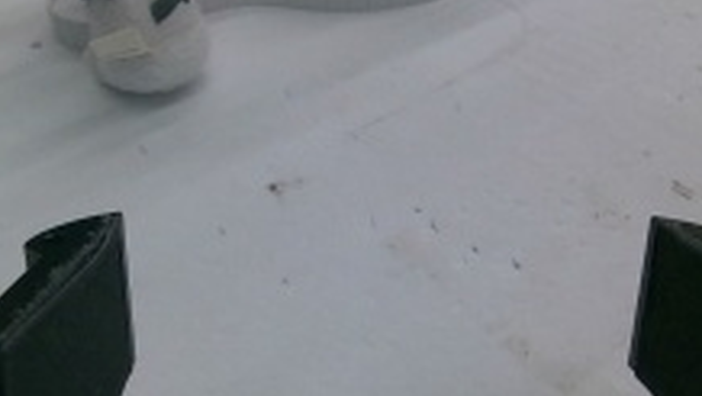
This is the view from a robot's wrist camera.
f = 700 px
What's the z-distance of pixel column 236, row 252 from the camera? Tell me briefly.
From the viewpoint of this photo, pixel column 236, row 252 is 23.1 centimeters away.
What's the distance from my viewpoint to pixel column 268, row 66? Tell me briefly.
Looking through the camera, pixel column 268, row 66 is about 31.0 centimeters away.
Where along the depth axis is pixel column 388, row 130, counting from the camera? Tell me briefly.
Measured from the camera, pixel column 388, row 130 is 27.8 centimeters away.
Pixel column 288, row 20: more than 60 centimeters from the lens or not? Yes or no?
no
